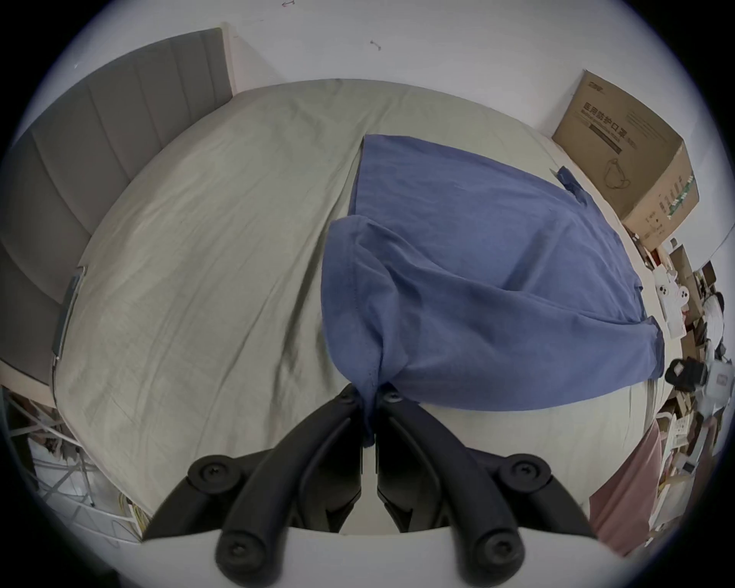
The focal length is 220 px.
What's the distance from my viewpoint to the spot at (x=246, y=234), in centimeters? 18.1 centimeters
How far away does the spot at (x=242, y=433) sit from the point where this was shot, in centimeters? 11.1 centimeters
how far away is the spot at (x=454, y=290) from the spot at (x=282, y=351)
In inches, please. 5.4 inches
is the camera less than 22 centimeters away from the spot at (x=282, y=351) Yes
